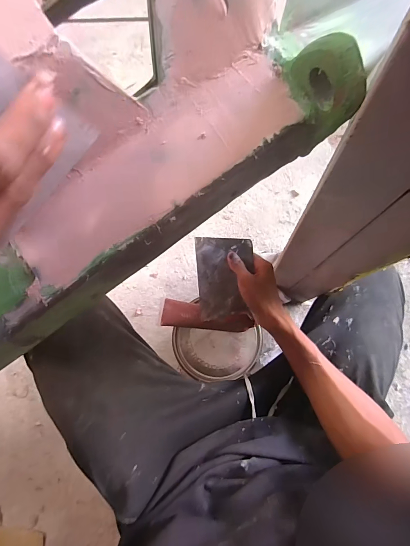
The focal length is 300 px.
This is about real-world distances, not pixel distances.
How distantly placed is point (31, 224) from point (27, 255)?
22mm

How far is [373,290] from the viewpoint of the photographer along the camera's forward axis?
1.603 feet

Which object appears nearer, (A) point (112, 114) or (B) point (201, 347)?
(A) point (112, 114)

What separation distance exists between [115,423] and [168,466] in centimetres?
9.7

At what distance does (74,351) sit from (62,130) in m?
0.290

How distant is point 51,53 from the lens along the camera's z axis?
16.8 cm

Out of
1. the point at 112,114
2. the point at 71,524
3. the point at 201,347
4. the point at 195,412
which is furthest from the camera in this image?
the point at 71,524

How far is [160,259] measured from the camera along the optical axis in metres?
0.806

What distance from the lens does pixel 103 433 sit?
0.381 metres

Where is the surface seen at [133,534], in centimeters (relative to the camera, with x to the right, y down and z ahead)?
(-9.5, 34.6, 38.2)

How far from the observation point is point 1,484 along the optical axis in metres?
0.777

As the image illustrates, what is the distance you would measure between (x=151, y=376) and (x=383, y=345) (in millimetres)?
352

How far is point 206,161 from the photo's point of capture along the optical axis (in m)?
0.218

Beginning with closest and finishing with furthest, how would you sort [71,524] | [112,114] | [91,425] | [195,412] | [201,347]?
[112,114]
[91,425]
[195,412]
[201,347]
[71,524]

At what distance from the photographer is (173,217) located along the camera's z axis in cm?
22.2

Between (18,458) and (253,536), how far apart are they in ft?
2.572

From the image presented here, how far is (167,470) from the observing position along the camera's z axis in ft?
1.312

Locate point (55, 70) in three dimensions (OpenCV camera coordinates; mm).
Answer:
(-81, -109, 172)

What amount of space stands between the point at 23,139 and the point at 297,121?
17.0 centimetres

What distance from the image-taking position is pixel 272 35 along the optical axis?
0.730 ft

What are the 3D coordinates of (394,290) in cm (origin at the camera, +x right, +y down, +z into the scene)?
(31.5, 3.1, 50.3)

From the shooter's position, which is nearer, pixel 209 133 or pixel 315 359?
pixel 209 133

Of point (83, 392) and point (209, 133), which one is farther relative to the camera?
point (83, 392)
